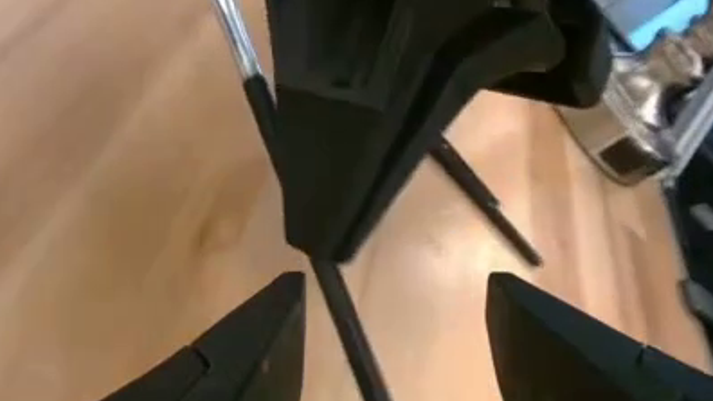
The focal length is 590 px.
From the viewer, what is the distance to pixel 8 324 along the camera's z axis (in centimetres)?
11.7

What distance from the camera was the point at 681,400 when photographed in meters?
0.062

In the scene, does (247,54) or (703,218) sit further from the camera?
(703,218)

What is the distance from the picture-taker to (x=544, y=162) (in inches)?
13.83

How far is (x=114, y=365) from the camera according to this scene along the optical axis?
0.418ft

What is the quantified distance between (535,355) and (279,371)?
0.037 meters

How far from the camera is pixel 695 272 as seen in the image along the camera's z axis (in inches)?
17.47

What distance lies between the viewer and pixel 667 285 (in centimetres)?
38.8

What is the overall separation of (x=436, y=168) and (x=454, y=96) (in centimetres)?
13.1

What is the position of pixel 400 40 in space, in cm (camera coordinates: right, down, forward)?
(0.9, -3.3, 11.9)

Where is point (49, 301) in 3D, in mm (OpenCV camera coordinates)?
(-66, 22, 125)

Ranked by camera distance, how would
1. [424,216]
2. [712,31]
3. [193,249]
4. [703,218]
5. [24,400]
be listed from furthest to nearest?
[703,218], [712,31], [424,216], [193,249], [24,400]

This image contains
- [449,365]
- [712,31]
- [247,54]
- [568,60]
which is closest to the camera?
[247,54]

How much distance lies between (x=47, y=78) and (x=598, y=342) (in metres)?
0.144

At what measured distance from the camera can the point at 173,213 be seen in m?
0.157

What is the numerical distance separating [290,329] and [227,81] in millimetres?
131

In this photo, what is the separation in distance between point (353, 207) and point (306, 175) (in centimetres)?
1.3

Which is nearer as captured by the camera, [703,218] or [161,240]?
[161,240]

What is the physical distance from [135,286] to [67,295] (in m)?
0.016

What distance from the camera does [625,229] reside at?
388mm

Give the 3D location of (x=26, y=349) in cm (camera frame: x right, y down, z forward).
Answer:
(-6.7, 3.0, 11.7)

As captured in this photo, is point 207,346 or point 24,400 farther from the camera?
point 24,400

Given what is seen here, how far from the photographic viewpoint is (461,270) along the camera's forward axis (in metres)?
0.236
